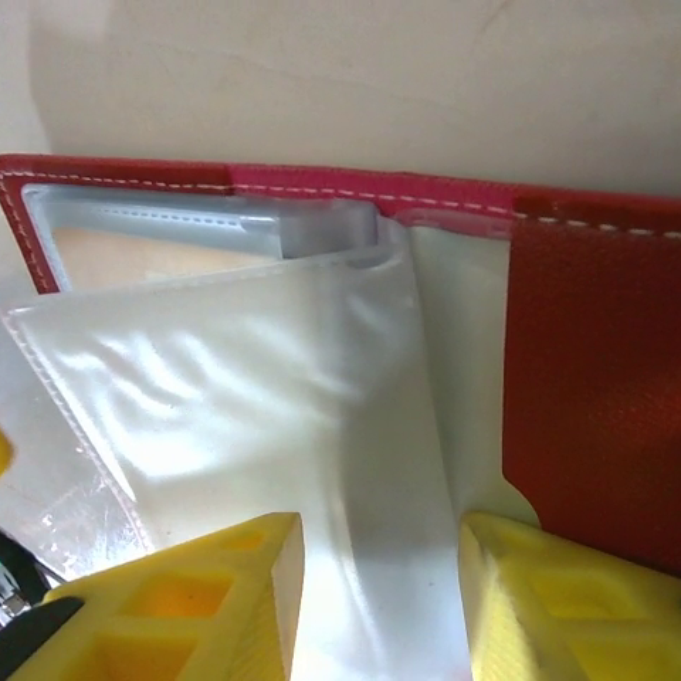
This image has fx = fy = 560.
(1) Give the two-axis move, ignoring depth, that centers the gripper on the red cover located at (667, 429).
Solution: Shift it 3.2 centimetres right and 3.4 centimetres up.
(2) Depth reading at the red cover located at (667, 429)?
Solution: Around 6.4 centimetres.
